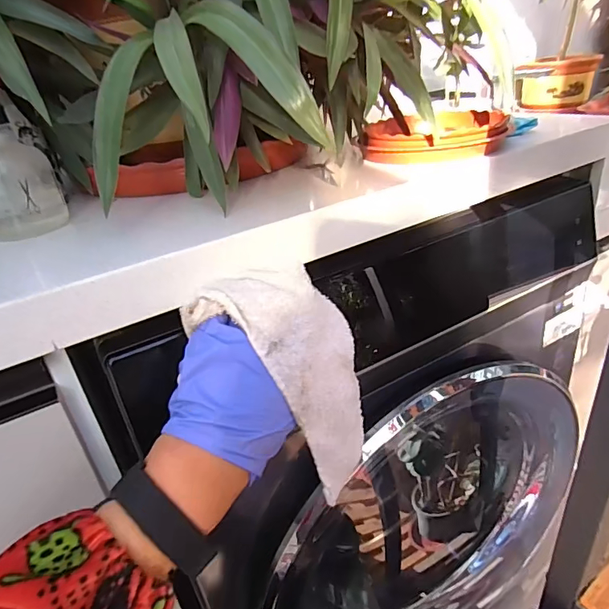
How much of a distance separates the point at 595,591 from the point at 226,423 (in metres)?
0.313

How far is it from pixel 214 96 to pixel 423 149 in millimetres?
217

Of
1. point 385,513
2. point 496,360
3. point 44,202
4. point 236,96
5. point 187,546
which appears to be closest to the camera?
point 187,546

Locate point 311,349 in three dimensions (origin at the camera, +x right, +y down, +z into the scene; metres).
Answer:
(0.005, 0.033, 0.329)

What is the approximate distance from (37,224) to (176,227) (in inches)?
4.84

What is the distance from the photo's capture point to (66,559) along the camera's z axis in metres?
0.234

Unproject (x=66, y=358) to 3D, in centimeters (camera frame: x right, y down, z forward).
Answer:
(-19.0, 4.3, 36.1)

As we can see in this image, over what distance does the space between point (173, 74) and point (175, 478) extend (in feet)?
0.772

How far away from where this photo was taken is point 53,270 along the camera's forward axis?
433 mm

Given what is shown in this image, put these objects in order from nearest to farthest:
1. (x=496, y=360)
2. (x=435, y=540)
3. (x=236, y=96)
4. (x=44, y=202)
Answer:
1. (x=236, y=96)
2. (x=44, y=202)
3. (x=496, y=360)
4. (x=435, y=540)

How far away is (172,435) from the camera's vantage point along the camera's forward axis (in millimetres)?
292

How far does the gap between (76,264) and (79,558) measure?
286 millimetres

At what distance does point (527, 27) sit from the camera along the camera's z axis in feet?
4.085

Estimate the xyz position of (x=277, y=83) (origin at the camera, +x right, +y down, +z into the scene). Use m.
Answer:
(-0.016, -0.134, 0.276)

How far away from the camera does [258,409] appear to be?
0.977 feet

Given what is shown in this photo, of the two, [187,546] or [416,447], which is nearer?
[187,546]

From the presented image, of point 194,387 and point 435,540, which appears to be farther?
point 435,540

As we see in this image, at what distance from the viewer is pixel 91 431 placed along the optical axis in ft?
1.259

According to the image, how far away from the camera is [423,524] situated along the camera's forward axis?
770mm

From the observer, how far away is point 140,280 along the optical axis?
0.322 m

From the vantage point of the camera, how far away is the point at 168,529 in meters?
0.263

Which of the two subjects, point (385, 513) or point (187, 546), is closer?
point (187, 546)

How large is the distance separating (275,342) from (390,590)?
0.595m
